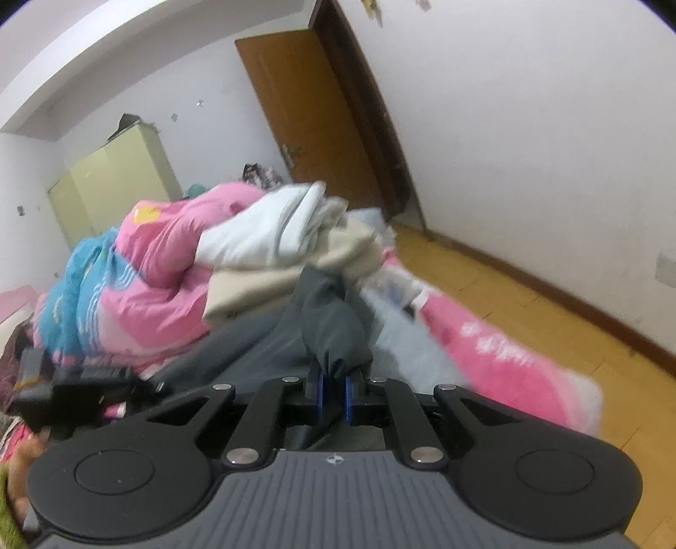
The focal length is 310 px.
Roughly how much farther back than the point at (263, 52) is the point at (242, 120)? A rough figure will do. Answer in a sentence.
The point at (242, 120) is farther by 0.4 m.
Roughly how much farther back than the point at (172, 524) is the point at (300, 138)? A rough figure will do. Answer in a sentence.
The point at (300, 138) is farther by 2.3 m.
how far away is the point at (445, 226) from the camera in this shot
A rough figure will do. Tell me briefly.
Estimated at 1.9 m.
